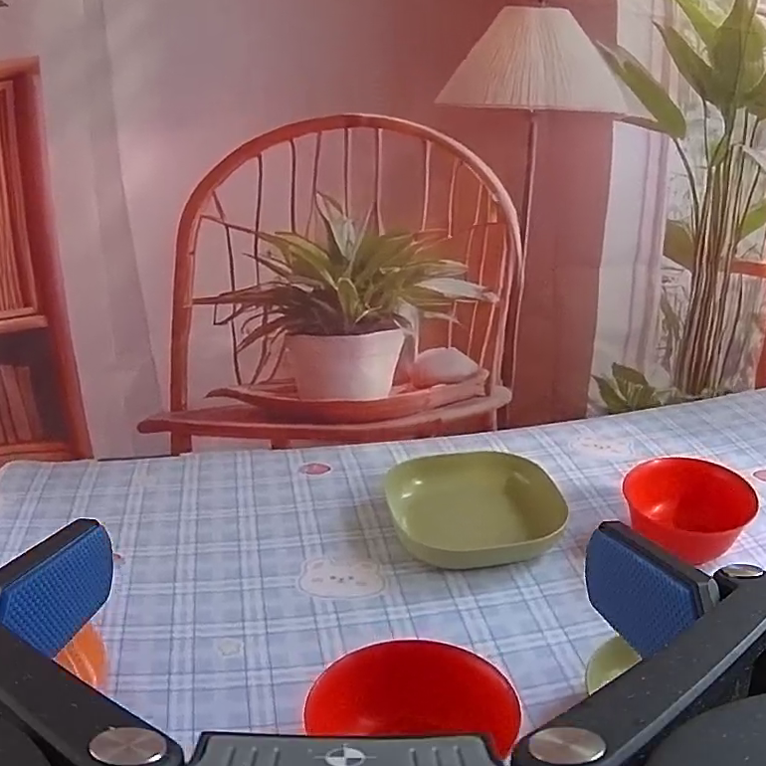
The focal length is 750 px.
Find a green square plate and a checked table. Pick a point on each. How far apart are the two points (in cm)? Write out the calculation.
Green square plate: at (475, 508), depth ≈ 64.3 cm
Checked table: at (220, 523), depth ≈ 63.3 cm
Offset in the image plane ≈ 22.4 cm
Depth offset = 64.3 − 63.3 = 1.0 cm
Distance = √(offset in the image plane² + depth offset²) = √(22.4² + 1.0²) = 22.4 cm
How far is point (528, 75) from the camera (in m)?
0.801
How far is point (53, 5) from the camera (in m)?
0.692
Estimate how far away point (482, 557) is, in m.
0.550
